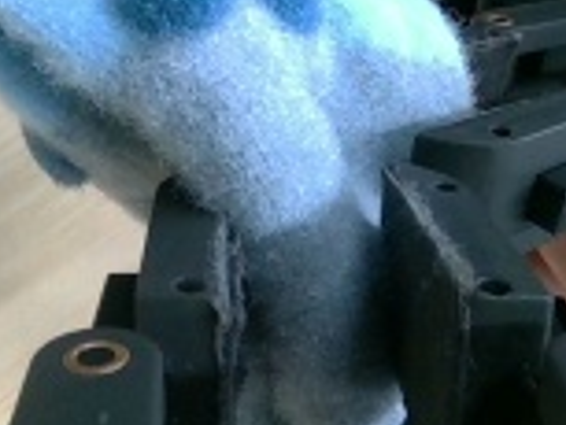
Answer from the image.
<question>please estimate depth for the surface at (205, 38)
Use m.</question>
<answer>0.078</answer>
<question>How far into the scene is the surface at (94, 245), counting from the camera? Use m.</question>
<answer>0.255</answer>
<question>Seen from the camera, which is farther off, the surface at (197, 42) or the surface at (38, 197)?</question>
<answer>surface at (38, 197)</answer>
